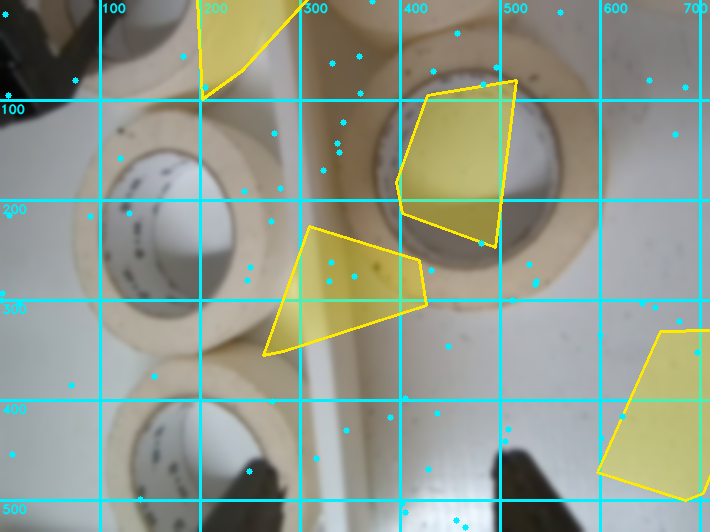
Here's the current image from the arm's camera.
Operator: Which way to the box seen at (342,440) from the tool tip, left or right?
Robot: left
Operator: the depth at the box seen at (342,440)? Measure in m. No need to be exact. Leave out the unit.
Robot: 0.15
